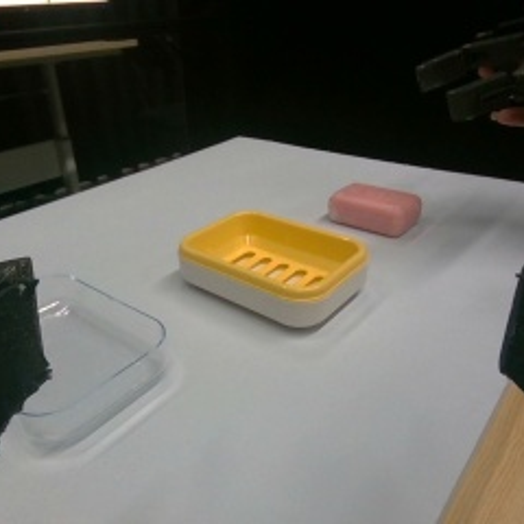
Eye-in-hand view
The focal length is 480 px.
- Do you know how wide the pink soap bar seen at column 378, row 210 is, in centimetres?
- 4.2 centimetres
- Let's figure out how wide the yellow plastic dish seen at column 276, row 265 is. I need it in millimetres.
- 136 millimetres
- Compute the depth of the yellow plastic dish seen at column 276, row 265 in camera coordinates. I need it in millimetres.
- 386 millimetres
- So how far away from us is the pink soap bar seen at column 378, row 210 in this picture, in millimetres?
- 438 millimetres
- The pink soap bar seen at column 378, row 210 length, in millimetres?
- 83 millimetres
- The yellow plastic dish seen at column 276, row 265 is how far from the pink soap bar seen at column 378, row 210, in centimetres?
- 12.4 centimetres
